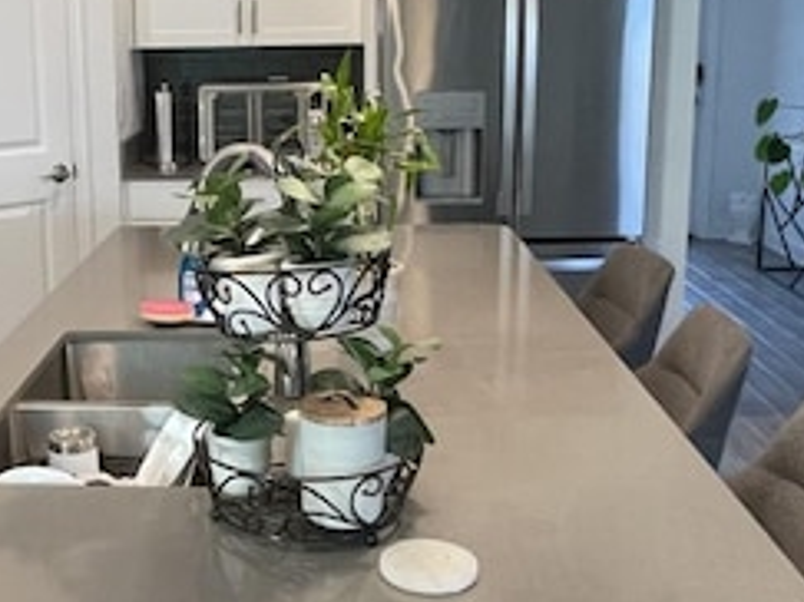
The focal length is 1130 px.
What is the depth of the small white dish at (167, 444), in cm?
153.2
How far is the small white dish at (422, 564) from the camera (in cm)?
115.5
